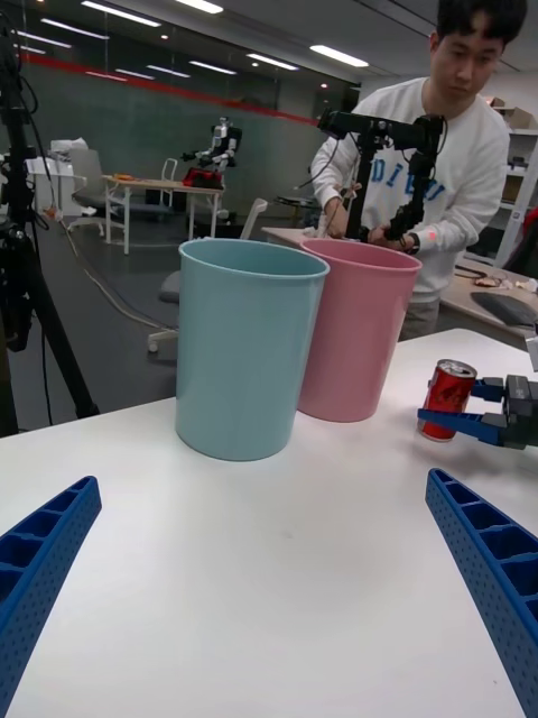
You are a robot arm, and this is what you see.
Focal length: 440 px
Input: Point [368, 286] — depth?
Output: approx. 18.8 inches
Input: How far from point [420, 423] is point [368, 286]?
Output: approx. 8.3 inches
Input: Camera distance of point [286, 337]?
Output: approx. 15.9 inches
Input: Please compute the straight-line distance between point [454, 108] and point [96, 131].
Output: approx. 181.6 inches
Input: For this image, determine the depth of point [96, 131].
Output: approx. 181.9 inches
